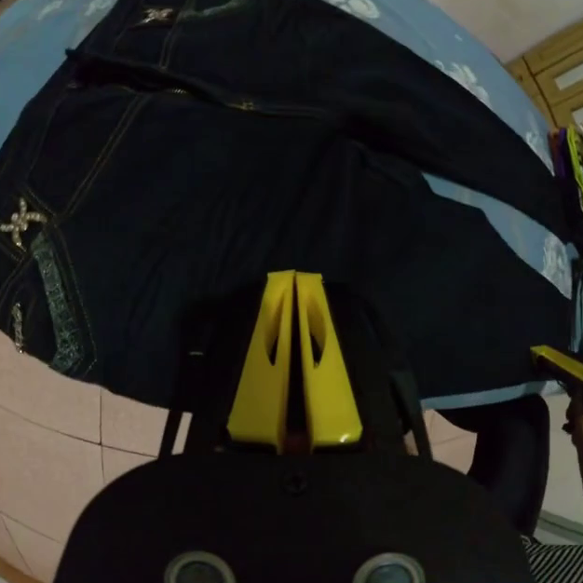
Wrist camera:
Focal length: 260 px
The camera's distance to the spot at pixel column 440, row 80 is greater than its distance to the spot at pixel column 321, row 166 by 5 inches.
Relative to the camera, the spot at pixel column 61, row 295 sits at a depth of 7 inches.
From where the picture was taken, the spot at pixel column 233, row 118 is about 9 inches away.
